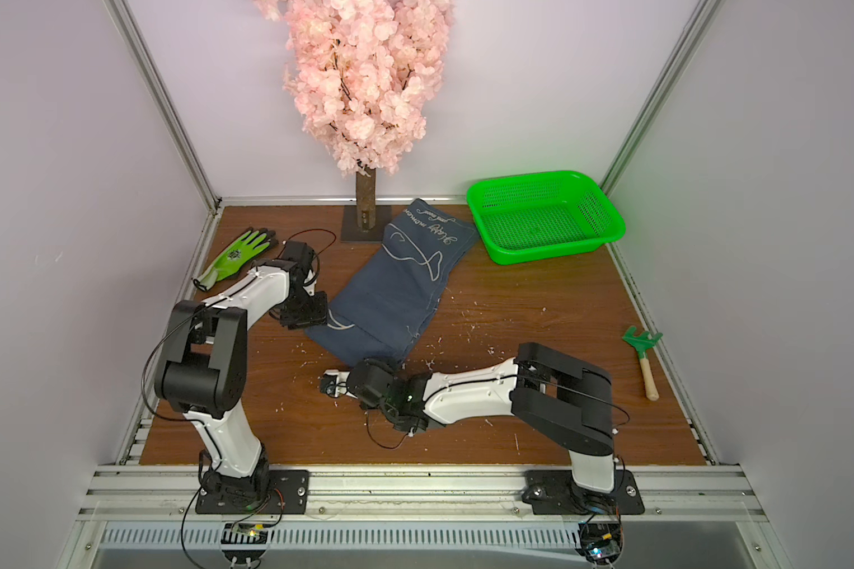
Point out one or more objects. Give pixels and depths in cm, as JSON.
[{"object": "green black work glove", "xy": [247, 245], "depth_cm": 111.5}, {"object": "aluminium front rail", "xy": [483, 495], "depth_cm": 76.0}, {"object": "green plastic basket", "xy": [540, 216], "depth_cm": 119.0}, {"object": "green toy rake", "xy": [637, 339], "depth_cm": 94.0}]
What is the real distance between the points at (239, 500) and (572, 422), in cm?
56.5
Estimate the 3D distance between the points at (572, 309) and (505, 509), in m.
0.473
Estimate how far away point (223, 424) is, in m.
0.537
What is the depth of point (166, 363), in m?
0.496
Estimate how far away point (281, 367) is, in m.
0.897
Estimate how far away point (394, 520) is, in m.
0.728
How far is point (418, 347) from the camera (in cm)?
93.2
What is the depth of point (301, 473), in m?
0.771
